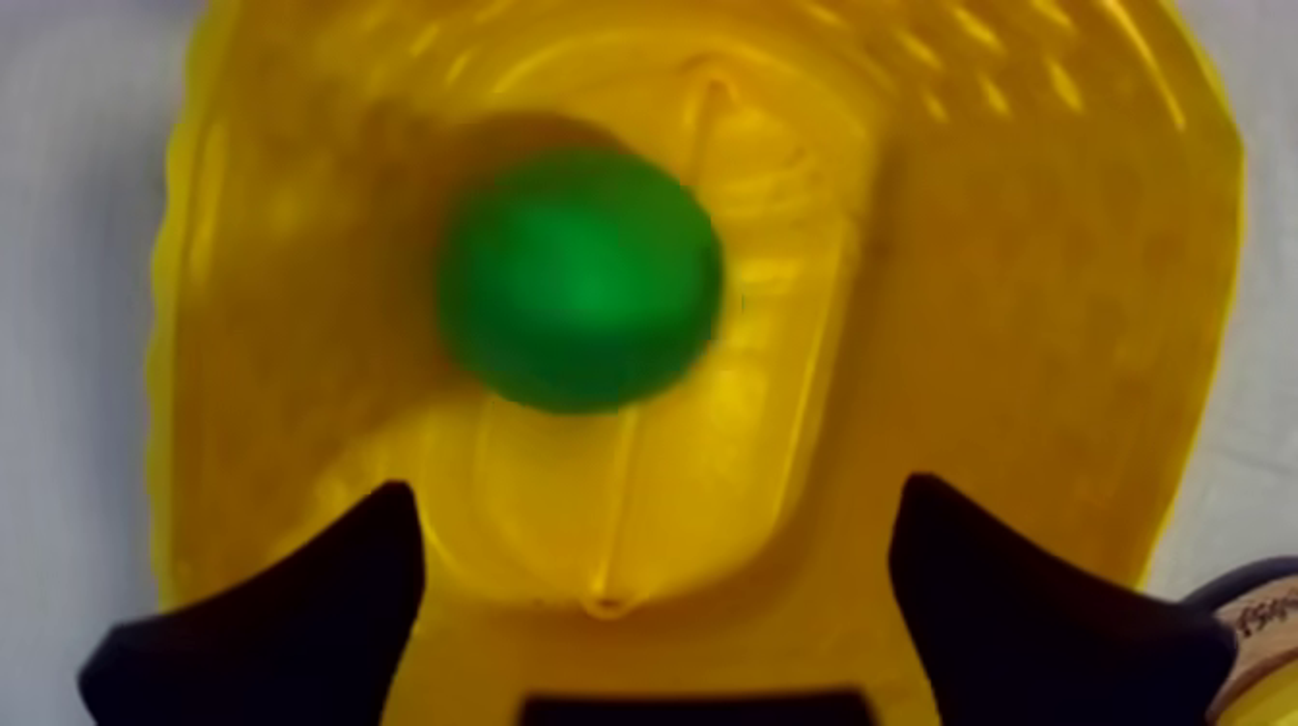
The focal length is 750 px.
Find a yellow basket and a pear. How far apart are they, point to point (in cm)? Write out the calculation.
Yellow basket: at (1044, 290), depth ≈ 15.8 cm
Pear: at (580, 280), depth ≈ 15.2 cm
Difference in the image plane ≈ 10.7 cm
Depth difference = 15.8 - 15.2 = 0.6 cm
Straight-line distance = √(difference in the image plane² + depth difference²) = √(10.7² + 0.6²) = 10.7 cm
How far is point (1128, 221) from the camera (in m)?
0.13
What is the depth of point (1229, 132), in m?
0.10
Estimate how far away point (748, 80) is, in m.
0.19
